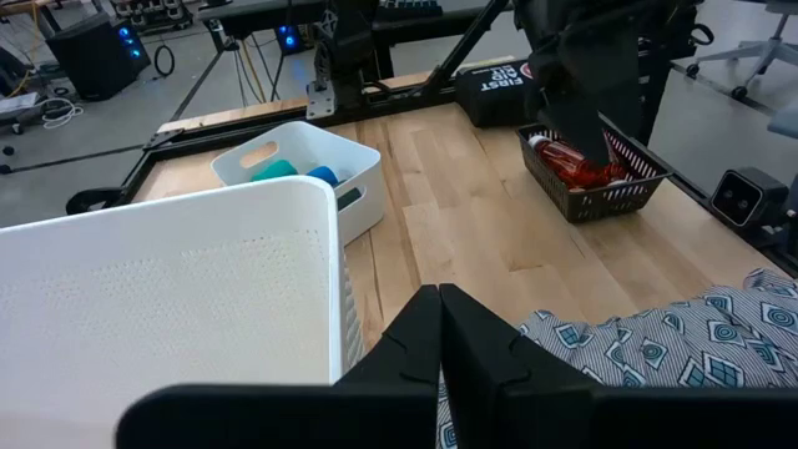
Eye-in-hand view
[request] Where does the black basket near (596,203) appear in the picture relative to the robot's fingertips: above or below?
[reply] The black basket near (596,203) appears above the robot's fingertips in the picture.
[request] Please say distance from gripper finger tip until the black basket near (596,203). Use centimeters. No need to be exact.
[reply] 38 cm, roughly.
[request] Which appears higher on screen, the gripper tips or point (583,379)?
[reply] The gripper tips are higher in the photo.
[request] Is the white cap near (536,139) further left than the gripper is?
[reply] nope
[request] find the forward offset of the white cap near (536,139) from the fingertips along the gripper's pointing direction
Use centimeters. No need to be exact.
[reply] Close to 41 cm.
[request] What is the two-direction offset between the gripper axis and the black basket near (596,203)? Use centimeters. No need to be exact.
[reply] Aligning the claw with the black basket near (596,203) in the gripper's frame takes 19 cm right and 7 cm down.
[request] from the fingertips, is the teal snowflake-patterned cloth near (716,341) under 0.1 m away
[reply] nope
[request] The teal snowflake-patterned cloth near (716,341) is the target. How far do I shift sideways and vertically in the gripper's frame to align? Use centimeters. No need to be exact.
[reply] It's 17 cm right and 9 cm down in the gripper's frame.
